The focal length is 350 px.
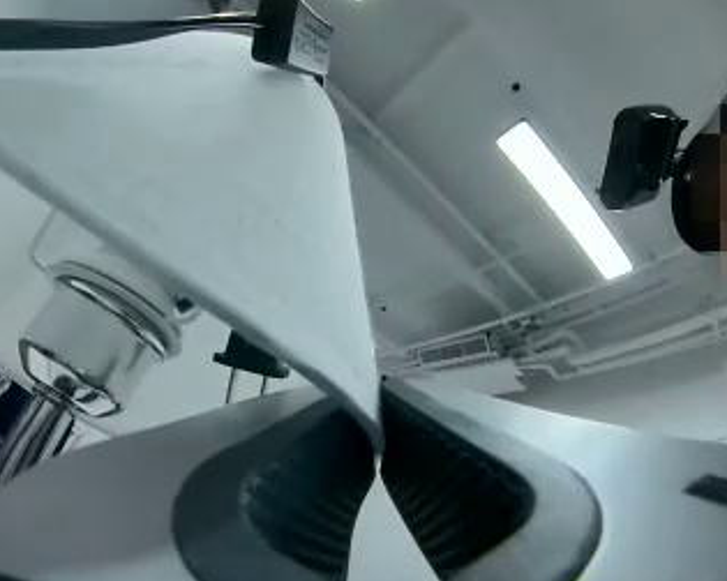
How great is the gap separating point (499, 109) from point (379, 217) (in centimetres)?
148.9

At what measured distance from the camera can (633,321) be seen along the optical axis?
2.68m

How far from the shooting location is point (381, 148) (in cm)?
271.6

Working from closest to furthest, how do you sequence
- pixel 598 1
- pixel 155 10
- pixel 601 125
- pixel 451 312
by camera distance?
pixel 598 1, pixel 601 125, pixel 155 10, pixel 451 312

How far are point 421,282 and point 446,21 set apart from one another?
2.53m

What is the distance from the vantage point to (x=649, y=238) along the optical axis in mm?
2407

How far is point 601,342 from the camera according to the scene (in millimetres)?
2827

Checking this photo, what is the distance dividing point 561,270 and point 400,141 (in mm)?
1951

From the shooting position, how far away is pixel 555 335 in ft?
9.62

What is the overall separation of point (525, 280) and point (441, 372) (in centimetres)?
129.7

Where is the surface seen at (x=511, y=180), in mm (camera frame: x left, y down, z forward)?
(-1214, -859, 2600)

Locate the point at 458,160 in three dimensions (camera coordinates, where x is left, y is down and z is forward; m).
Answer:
(-0.781, -1.045, 2.637)

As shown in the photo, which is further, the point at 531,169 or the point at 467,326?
the point at 467,326

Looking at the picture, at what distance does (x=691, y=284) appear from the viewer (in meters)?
2.37

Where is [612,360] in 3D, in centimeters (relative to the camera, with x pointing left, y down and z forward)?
(-196.0, 64.5, 248.2)

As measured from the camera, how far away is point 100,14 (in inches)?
92.81

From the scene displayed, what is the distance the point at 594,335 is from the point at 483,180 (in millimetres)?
1774

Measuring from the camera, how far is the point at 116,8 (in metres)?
2.41

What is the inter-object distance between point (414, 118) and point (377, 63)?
0.53m

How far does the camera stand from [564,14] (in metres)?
1.59

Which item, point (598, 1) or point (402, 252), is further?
point (402, 252)

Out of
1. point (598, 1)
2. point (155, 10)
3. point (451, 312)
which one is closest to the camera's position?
point (598, 1)

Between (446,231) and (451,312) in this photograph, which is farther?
(451,312)
